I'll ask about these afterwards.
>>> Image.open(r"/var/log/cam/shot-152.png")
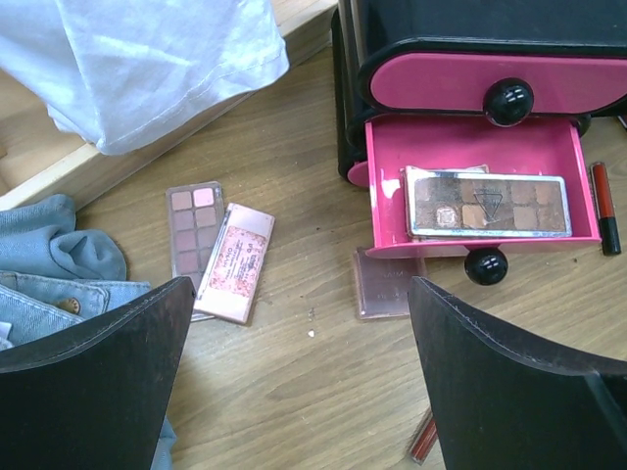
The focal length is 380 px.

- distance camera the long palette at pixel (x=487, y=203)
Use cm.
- 30 centimeters
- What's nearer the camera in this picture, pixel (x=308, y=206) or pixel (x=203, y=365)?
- Pixel (x=203, y=365)
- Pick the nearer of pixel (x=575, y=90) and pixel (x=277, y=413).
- Pixel (x=575, y=90)
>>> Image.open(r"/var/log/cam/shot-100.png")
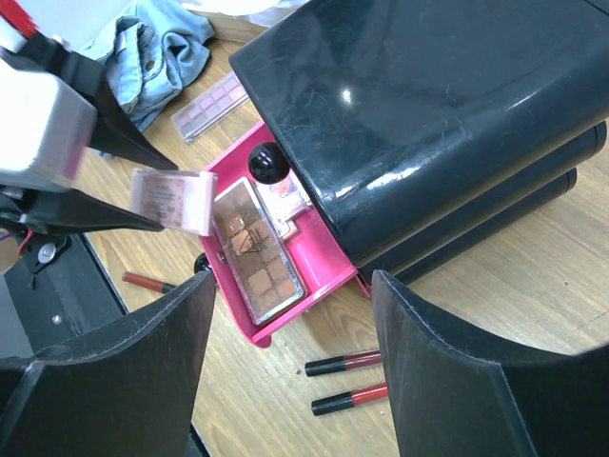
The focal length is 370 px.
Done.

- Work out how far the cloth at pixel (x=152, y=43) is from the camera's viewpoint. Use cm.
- 53 centimeters
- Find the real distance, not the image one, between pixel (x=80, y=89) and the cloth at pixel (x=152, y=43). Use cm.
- 40 centimeters
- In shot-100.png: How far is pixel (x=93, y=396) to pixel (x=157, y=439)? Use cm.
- 4 centimeters
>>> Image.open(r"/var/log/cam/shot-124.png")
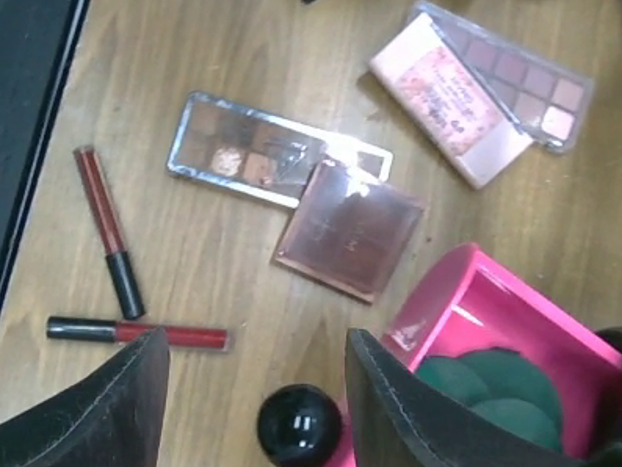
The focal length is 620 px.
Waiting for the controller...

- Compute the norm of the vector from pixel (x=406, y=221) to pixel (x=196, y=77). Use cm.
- 16 centimeters
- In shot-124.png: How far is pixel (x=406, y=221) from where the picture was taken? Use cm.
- 36 centimeters
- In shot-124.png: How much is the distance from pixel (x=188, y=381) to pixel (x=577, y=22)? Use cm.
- 35 centimeters
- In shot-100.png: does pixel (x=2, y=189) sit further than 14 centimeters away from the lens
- Yes
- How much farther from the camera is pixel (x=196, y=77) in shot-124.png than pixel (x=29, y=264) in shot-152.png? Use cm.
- 9 centimeters
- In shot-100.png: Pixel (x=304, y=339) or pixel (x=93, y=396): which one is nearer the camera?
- Pixel (x=93, y=396)
